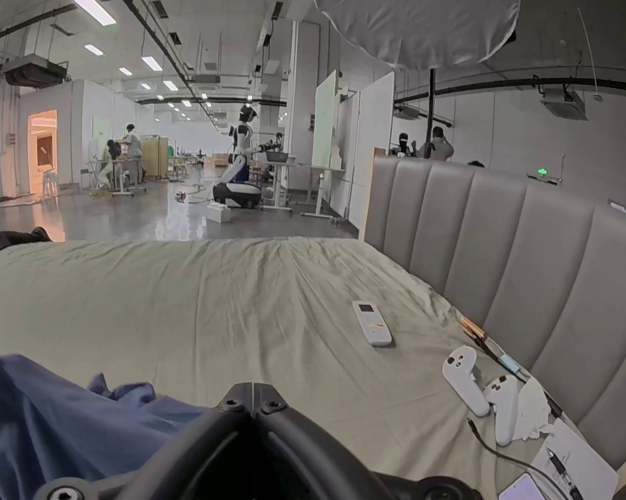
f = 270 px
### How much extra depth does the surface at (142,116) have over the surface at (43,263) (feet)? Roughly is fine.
17 feet.

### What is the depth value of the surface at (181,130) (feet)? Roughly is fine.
20 feet.

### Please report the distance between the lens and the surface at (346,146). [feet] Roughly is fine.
12 feet.

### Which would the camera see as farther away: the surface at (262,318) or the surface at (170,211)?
The surface at (170,211).

